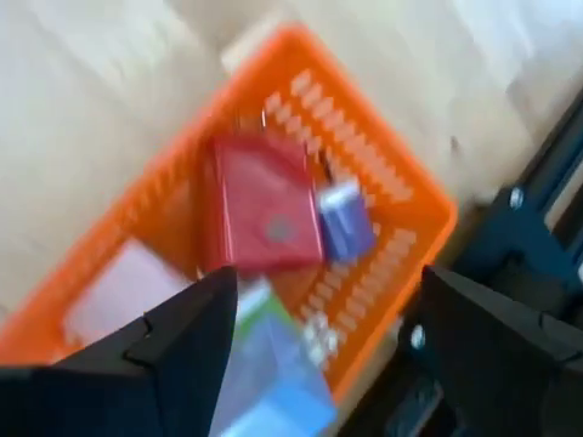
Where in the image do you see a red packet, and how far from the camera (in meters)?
[264, 206], 0.152 meters

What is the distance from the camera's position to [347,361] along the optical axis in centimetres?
16.4

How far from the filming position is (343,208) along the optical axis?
0.180 metres

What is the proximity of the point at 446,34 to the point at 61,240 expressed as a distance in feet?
0.783

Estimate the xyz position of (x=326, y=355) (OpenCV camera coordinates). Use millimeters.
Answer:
(15, 60, 173)

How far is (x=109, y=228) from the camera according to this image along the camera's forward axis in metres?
0.126

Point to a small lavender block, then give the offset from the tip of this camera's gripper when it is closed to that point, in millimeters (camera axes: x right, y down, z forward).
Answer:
(344, 221), offset (12, -17, 71)

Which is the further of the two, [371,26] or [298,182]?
[371,26]

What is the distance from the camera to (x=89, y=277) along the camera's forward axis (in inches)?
5.67

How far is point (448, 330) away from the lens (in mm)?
91

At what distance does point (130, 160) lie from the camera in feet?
0.570

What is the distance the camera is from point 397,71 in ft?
0.739

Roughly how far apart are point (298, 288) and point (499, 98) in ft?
0.613

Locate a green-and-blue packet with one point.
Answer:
[269, 353]

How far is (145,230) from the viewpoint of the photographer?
0.172m

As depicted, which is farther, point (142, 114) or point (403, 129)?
point (403, 129)

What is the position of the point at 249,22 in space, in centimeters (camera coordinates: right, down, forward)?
(-2.0, -9.5, 19.0)

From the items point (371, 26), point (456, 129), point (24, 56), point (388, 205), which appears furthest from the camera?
point (456, 129)

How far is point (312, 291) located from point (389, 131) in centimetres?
8.9

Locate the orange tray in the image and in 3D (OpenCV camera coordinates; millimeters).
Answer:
(390, 182), at (46, -17, 183)
